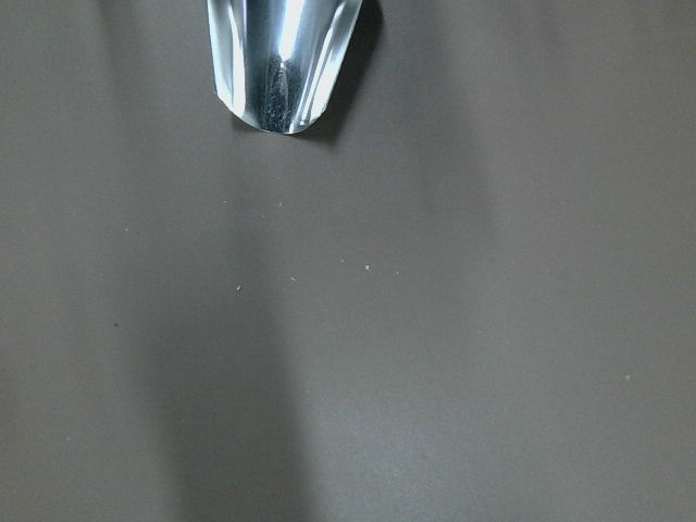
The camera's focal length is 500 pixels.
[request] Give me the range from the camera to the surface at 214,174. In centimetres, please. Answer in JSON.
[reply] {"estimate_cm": 32.2}
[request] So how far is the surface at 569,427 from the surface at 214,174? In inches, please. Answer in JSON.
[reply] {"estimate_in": 10.9}
